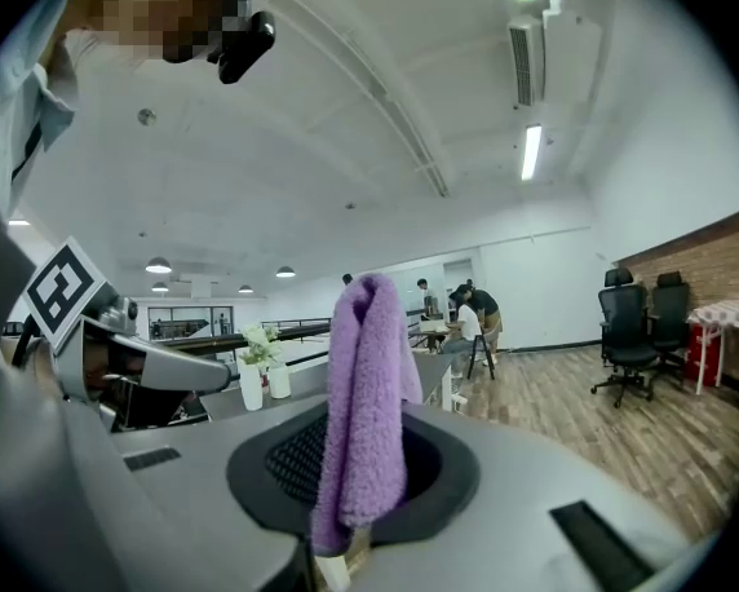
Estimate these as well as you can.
Input: Say which is more distant from the camera: pixel column 198, row 233 or pixel column 509, row 148.
Output: pixel column 198, row 233
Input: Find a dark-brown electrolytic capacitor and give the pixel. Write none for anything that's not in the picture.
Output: none
Input: Based on this photo, what's the distance between pixel column 513, row 285 and pixel column 253, row 182, in meters? No need to be exact.
Output: 5.0
Input: Quick check: how far is the cloth at column 367, row 398 from pixel column 398, row 222, in meters? No need to be exact. Write none for anything that's not in the picture.
Output: 4.5
